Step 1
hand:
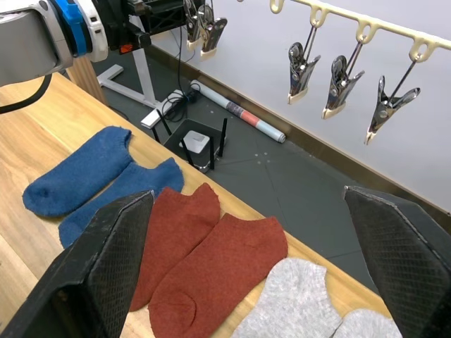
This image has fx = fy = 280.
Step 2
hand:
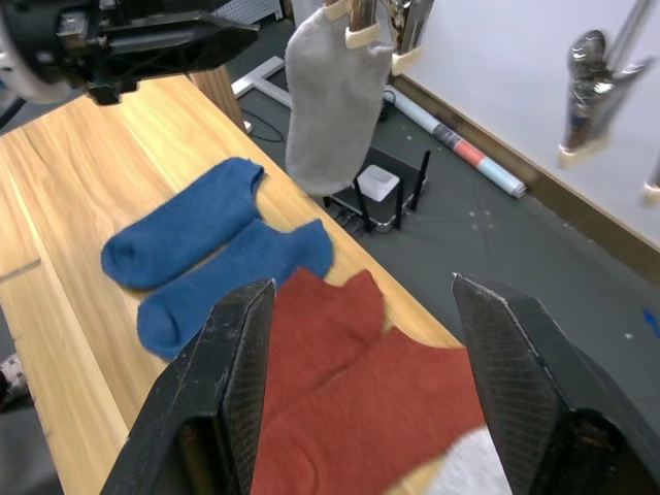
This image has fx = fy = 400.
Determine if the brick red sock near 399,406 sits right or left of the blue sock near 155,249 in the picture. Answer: right
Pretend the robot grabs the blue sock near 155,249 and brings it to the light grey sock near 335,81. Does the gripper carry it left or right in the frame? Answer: right
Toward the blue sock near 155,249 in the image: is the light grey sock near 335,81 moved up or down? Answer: down
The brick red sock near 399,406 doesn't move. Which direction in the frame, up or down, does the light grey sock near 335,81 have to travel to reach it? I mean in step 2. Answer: down
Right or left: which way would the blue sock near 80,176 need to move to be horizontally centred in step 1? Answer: right
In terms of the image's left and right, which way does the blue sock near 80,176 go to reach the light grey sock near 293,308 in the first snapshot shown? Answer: right
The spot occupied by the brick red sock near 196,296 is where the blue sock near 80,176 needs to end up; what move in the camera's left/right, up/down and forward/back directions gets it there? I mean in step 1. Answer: right: 178 millimetres, down: 132 millimetres and back: 89 millimetres
